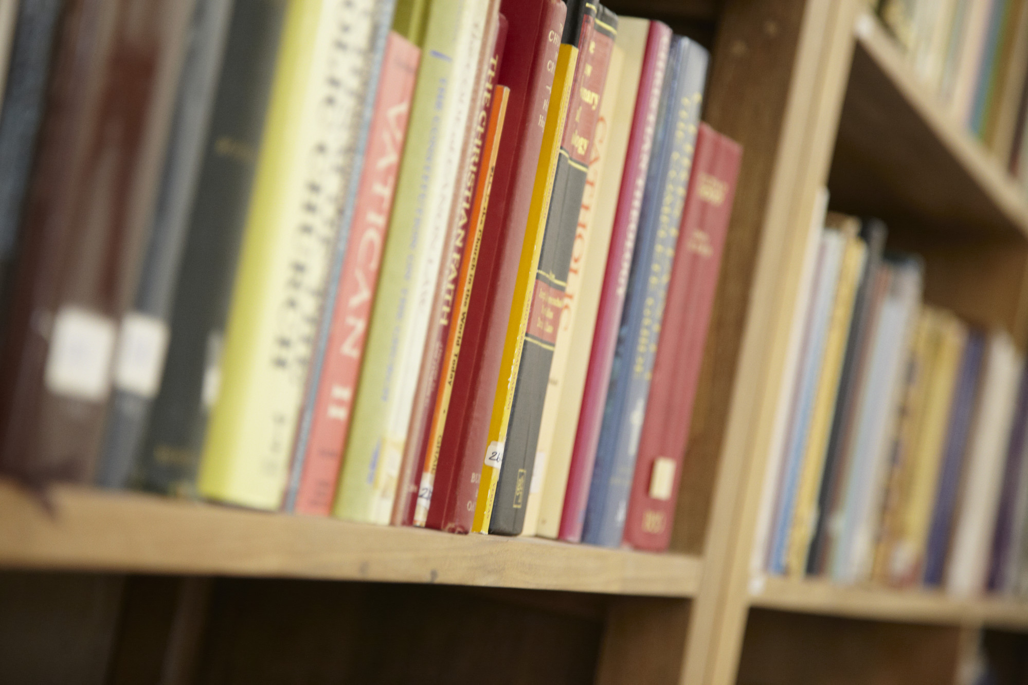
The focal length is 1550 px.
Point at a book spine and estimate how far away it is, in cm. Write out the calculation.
Pixel: (551, 270)
Opposite edges: (502, 533), (600, 7)
Size in the image = √((600 − 502)² + (533 − 7)²) = 535 px
Real size ≈ 23.4 cm
Depth = focal length × real size / size in the image = 1550 × 23.4 / 535 = 67.8 cm
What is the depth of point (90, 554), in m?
0.508
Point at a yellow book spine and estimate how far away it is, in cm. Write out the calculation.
Pixel: (524, 285)
Opposite edges: (479, 532), (565, 43)
Size in the image = √((565 − 479)² + (532 − 43)²) = 497 px
Real size ≈ 21.2 cm
Depth = focal length × real size / size in the image = 1550 × 21.2 / 497 = 66.1 cm
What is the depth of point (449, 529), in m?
0.632
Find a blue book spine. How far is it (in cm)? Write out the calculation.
Pixel: (648, 292)
Opposite edges: (598, 542), (689, 41)
Size in the image = √((689 − 598)² + (542 − 41)²) = 509 px
Real size ≈ 24.4 cm
Depth = focal length × real size / size in the image = 1550 × 24.4 / 509 = 74.3 cm
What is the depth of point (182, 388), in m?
0.537
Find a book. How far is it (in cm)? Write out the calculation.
Pixel: (584, 280)
Opposite edges: (539, 531), (633, 17)
Size in the image = √((633 − 539)² + (531 − 17)²) = 523 px
Real size ≈ 24.1 cm
Depth = focal length × real size / size in the image = 1550 × 24.1 / 523 = 71.4 cm
